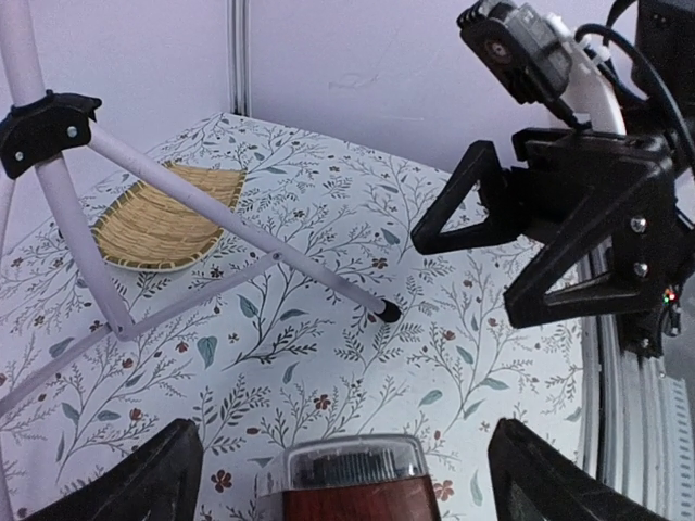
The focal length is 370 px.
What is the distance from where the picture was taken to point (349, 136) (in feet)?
2.29

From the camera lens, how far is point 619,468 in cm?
24.3

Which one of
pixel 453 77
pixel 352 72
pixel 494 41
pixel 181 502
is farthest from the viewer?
pixel 352 72

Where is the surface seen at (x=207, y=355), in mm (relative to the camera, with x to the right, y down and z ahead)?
(-123, 89, 310)

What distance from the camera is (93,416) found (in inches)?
9.71

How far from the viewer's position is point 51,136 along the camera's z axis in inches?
5.44

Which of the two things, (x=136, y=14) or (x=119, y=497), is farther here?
(x=136, y=14)

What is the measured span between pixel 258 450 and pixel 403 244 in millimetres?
287

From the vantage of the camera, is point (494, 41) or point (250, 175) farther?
point (250, 175)

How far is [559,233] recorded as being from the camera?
0.398 ft

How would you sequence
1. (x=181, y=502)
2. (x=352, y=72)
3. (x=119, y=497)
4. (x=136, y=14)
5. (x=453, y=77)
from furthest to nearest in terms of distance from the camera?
(x=352, y=72) > (x=453, y=77) > (x=136, y=14) > (x=181, y=502) > (x=119, y=497)

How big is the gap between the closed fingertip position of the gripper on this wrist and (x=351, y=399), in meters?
0.21

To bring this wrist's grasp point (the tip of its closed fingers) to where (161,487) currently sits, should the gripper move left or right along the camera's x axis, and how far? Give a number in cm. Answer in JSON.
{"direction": "left", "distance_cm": 4.5}

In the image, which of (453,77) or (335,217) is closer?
(335,217)

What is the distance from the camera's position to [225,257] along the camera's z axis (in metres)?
0.40

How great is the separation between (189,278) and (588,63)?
38.6 cm

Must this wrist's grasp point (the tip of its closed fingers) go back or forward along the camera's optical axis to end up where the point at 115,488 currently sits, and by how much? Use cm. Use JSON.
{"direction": "back", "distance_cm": 3.9}

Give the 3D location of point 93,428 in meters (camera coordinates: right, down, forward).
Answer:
(-0.210, 0.144, 0.239)

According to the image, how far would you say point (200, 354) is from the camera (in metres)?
0.31

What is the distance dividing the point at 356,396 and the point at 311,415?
0.04 m

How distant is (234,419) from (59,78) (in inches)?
18.70

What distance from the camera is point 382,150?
68.8 cm

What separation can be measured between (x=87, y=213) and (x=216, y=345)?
1.002 feet

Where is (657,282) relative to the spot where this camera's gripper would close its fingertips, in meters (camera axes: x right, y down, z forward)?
(0.129, -0.041, 0.022)

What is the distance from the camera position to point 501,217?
215mm

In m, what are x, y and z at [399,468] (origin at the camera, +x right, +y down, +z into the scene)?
(0.014, 0.053, 0.082)

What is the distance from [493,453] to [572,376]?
30.9cm
